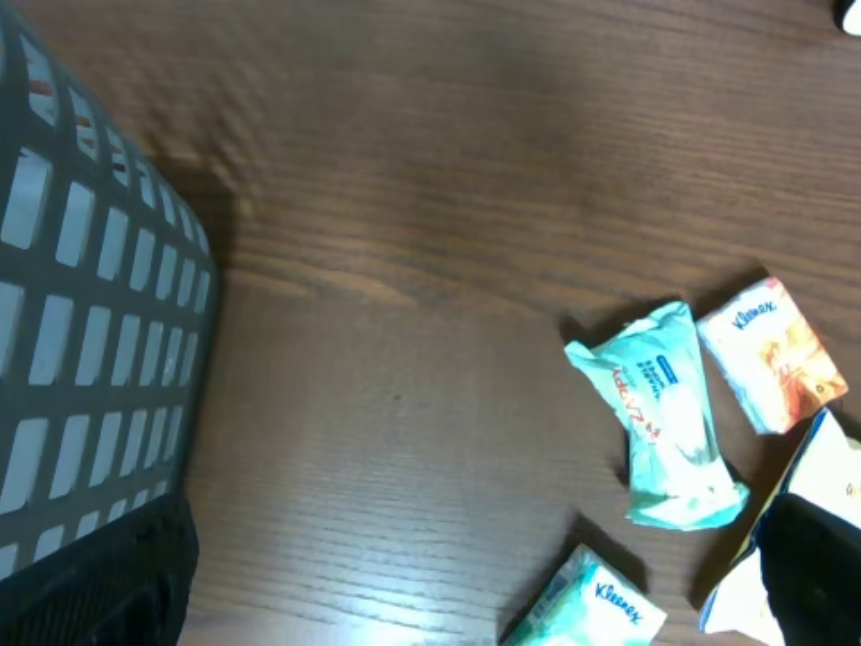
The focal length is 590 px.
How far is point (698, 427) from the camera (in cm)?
30.2
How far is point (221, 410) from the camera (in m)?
0.333
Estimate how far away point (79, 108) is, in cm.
17.7
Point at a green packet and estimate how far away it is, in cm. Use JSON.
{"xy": [643, 368], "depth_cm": 30.7}
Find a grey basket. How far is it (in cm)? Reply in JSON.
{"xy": [58, 279], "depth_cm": 16.9}
